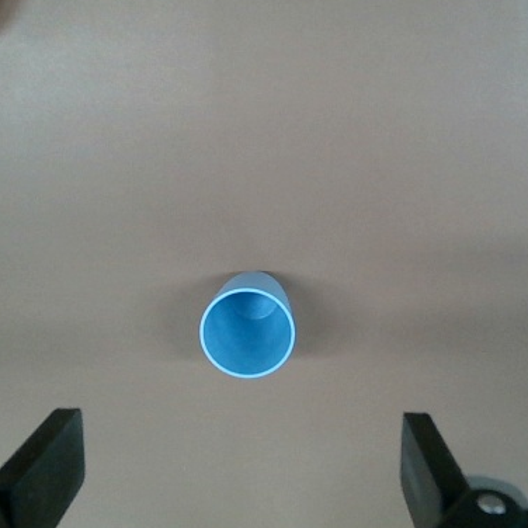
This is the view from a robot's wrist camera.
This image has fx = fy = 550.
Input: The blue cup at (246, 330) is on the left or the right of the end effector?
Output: left
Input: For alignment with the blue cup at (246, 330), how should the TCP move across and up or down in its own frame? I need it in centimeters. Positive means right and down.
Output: [-2.1, 8.1]
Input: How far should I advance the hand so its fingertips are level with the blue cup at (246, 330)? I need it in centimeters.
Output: 35.7
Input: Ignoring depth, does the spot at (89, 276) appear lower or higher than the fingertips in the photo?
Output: higher
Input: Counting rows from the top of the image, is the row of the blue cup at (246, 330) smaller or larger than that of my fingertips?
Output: smaller
